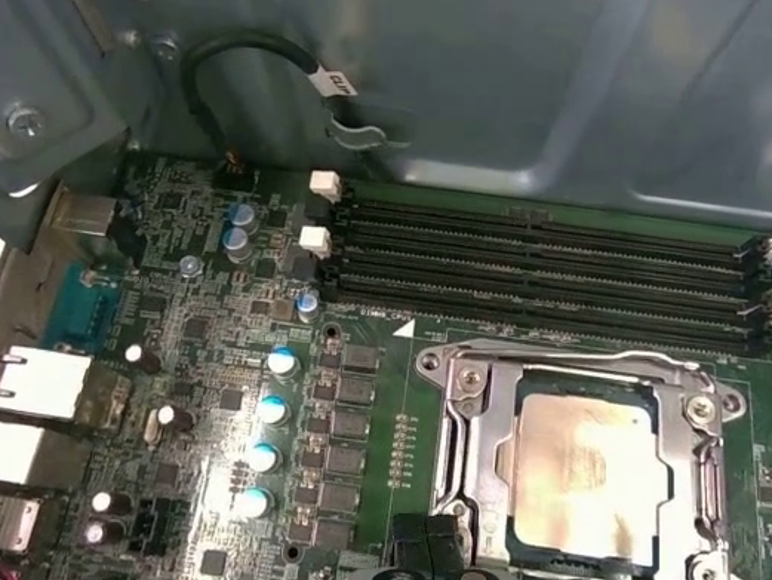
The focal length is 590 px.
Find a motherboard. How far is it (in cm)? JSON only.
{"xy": [271, 441], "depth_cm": 17.5}
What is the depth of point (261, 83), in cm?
16.9
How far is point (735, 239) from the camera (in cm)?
19.8
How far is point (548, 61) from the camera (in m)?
0.151
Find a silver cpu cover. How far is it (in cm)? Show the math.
Position in the image: (578, 460)
Endpoints: (435, 470), (724, 491)
Size in the image = sqrt((724 - 435)^2 + (491 - 470)^2) = 290 px
Real size: about 8.3 cm
Depth = focal length * real size / size in the image = 590 * 8.3 / 290 = 16.9 cm
